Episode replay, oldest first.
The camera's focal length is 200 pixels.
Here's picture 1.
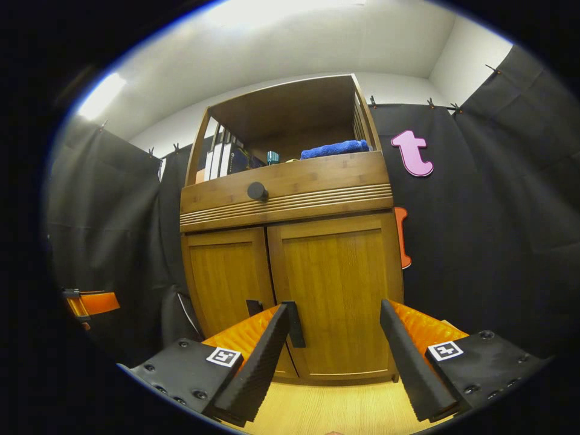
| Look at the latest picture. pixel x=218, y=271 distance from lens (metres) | 0.456 |
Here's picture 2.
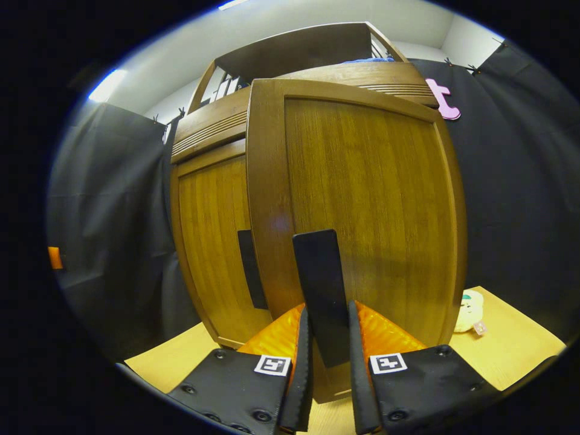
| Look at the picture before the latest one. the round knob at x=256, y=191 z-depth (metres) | 0.416 |
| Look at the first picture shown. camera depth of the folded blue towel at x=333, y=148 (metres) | 0.466 |
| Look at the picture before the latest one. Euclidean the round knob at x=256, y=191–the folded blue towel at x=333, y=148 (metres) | 0.235 |
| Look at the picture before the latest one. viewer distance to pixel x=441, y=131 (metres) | 0.766 |
